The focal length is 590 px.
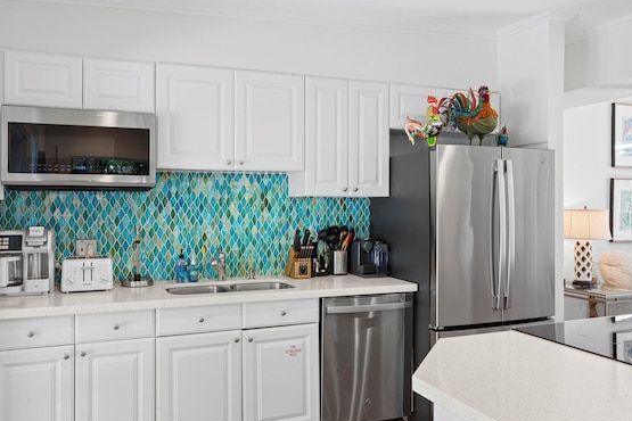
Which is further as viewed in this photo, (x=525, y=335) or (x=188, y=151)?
(x=188, y=151)

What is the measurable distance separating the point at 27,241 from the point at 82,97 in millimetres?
801

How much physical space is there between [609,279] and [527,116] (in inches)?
82.4

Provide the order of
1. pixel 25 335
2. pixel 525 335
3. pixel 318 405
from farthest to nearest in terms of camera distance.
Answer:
pixel 318 405 → pixel 25 335 → pixel 525 335

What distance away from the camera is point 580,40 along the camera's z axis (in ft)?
13.2

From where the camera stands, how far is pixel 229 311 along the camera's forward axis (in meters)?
3.08

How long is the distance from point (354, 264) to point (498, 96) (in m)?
1.51

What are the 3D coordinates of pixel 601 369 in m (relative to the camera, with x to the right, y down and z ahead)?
(0.78, 0.43, 1.59)

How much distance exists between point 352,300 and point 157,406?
117 cm

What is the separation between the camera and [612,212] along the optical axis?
5.54 meters

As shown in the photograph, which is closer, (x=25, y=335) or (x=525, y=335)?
(x=525, y=335)

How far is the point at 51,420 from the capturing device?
2.76 metres

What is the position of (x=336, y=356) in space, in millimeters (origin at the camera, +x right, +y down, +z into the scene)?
(115, 823, 3300)

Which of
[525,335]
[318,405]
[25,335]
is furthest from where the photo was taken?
[318,405]

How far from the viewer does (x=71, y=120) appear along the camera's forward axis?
3020 millimetres

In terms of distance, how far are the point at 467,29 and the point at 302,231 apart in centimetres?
170

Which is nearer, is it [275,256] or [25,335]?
[25,335]

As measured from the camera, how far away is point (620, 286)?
4999mm

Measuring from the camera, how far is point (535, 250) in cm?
354

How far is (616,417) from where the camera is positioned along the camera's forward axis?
1.24 meters

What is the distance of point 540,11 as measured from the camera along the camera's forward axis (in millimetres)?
3605

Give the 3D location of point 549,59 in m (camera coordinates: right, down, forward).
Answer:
(1.44, -0.93, 3.66)

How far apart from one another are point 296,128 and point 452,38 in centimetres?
127
